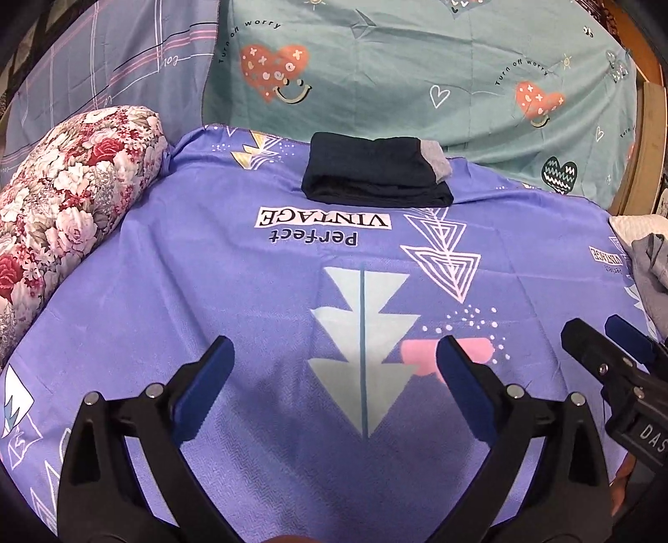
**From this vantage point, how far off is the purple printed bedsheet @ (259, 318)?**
219 mm.

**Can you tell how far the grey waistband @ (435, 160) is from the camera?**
358 mm.

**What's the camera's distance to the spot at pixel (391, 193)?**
346 mm.

